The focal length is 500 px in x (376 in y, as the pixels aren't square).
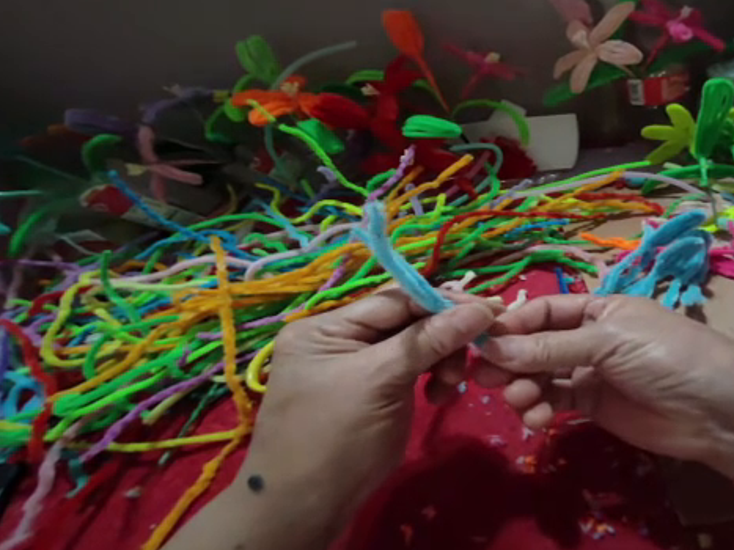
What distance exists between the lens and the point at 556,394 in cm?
21.4

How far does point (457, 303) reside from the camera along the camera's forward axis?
201mm

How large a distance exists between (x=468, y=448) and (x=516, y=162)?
0.359 meters

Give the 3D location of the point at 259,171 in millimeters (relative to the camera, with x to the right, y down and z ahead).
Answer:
(-96, -134, 519)

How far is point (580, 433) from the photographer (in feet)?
0.815

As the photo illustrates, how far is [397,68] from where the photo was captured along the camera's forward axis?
44.5 centimetres

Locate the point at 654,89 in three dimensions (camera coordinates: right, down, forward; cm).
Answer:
(25.3, -22.1, 38.2)

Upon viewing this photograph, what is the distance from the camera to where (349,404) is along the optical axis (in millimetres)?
181

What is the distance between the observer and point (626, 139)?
48.1cm

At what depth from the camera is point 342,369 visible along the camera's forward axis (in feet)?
0.617

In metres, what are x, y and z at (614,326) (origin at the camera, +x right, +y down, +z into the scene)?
(0.098, 0.028, 0.182)

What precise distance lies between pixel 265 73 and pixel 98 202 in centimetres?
22.2

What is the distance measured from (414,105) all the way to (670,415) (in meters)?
0.451

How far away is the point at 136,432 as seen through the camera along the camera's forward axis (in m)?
0.380

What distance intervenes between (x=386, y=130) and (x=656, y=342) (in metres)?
0.335

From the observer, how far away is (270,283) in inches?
15.68

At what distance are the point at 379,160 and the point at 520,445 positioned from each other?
0.327m
